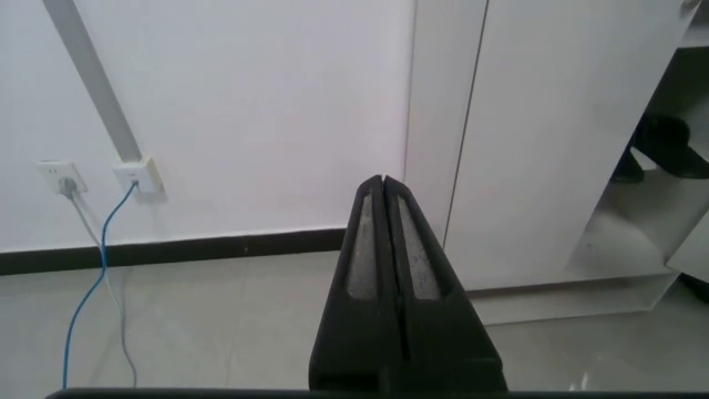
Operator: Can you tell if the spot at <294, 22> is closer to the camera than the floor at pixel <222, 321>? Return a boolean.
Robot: True
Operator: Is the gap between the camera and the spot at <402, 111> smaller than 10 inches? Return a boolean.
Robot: False
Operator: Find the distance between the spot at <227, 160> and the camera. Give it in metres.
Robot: 0.840 metres.
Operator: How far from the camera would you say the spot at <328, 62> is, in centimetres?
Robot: 74.0 centimetres.
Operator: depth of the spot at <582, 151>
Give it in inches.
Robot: 22.6 inches.
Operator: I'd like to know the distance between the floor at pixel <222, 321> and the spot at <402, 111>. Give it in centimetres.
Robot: 65.4 centimetres.
